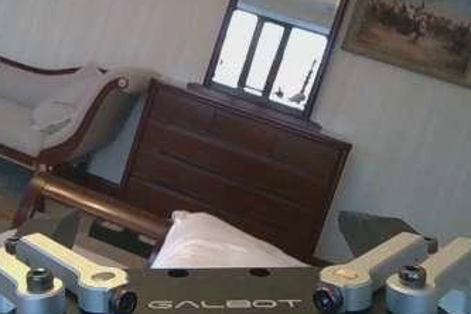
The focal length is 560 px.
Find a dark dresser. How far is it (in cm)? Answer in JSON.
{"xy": [211, 154], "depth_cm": 308.8}
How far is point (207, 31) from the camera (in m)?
3.549
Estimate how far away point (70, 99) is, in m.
3.218
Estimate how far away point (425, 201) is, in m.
3.340
